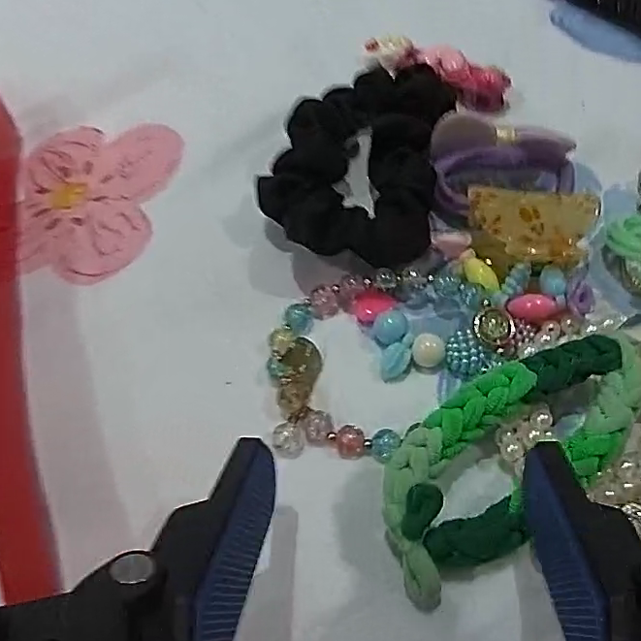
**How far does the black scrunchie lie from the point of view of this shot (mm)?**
189 millimetres

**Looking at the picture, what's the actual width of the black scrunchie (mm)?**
45 millimetres

